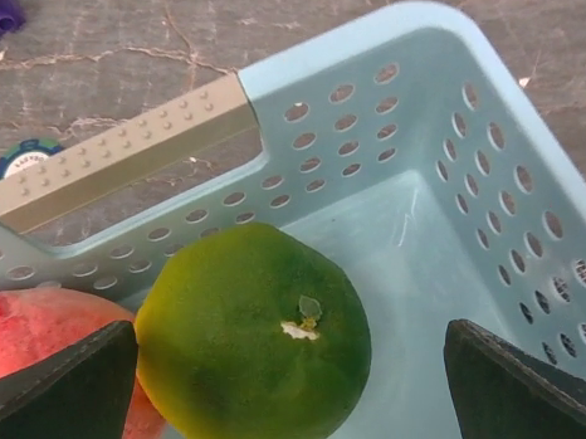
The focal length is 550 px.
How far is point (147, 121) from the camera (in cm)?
15.2
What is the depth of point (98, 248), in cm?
18.2
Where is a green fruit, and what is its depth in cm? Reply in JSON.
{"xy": [252, 321], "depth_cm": 14.4}
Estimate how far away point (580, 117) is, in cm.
22.5
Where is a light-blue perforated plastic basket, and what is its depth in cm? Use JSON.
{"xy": [414, 174], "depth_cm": 22.2}
